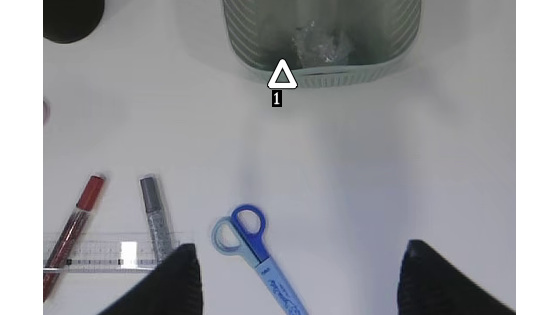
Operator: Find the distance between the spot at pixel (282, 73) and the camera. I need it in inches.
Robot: 12.7in
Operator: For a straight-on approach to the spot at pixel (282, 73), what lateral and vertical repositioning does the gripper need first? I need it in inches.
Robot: left: 0.3in; up: 0.1in
